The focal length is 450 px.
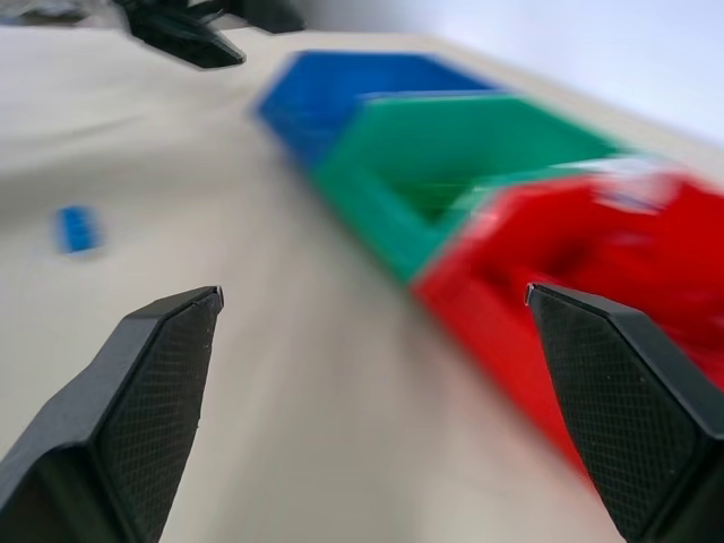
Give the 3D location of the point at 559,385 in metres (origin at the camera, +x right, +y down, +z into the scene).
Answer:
(0.041, 0.023, 0.089)

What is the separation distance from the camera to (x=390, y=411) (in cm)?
19.7

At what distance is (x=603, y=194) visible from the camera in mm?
247

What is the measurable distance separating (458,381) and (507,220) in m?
0.081

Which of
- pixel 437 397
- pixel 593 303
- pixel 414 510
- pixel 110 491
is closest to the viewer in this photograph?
pixel 110 491

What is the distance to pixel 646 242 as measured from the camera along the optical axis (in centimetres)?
25.7

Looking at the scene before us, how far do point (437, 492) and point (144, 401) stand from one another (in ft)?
0.456

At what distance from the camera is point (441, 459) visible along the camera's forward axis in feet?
0.594

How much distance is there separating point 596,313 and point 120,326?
0.262 ft

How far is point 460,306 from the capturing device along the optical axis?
21.2cm

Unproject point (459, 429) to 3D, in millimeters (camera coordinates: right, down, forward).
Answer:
(45, 69, 193)

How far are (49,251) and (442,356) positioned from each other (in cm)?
22.6

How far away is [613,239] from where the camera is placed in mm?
248

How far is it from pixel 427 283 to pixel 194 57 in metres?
0.234

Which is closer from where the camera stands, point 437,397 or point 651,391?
point 651,391

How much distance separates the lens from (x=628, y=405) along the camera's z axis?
6.7 centimetres

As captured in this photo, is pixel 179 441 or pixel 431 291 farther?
pixel 431 291

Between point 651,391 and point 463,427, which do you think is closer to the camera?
point 651,391

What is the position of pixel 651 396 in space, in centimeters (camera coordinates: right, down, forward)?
(4.2, 1.8, 6.3)

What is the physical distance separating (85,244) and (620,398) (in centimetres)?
27.0

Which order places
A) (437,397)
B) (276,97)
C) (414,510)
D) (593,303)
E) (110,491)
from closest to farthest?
1. (110,491)
2. (593,303)
3. (414,510)
4. (437,397)
5. (276,97)

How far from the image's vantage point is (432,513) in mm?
164

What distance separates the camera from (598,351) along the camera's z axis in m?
0.075
